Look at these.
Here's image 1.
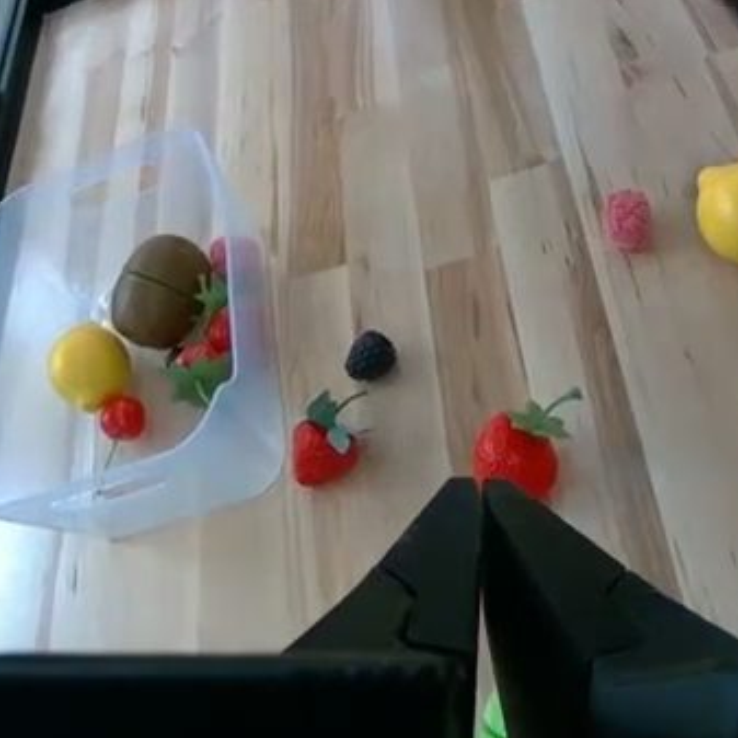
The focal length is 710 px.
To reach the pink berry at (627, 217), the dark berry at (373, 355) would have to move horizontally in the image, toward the right.
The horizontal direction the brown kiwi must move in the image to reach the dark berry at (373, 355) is right.
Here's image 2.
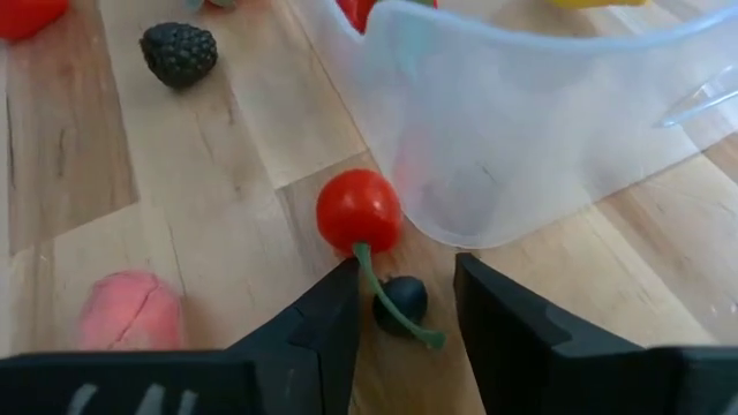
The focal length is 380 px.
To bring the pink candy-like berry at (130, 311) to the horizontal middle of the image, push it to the right.
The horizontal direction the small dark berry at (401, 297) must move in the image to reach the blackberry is left.
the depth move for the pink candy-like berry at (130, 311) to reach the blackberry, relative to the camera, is farther
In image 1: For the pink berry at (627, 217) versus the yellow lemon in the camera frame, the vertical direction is up.
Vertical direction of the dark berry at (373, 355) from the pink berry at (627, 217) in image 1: down
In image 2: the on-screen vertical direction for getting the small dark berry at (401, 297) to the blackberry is up
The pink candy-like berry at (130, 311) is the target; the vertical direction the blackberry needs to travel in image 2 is down.
